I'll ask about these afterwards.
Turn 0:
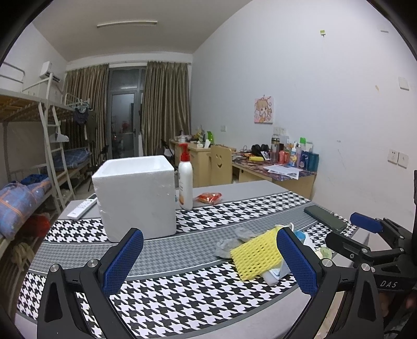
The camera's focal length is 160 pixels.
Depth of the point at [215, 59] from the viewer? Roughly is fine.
2366 mm.

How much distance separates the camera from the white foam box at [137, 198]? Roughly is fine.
300 mm.

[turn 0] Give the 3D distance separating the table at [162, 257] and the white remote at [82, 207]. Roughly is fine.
344 mm.

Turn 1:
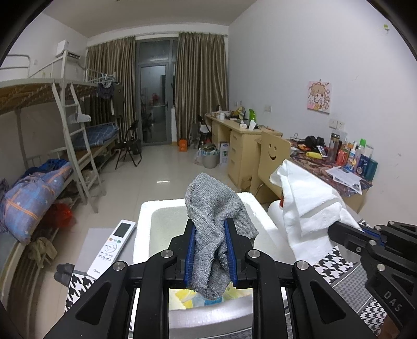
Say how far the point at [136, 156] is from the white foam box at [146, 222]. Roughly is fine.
3190 mm.

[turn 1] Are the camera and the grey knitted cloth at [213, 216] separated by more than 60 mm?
Yes.

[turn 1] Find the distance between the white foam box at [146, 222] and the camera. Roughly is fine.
193 mm.

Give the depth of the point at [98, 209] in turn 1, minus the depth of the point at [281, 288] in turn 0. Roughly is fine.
1314 mm.

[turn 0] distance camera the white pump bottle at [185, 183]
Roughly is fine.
462 mm.

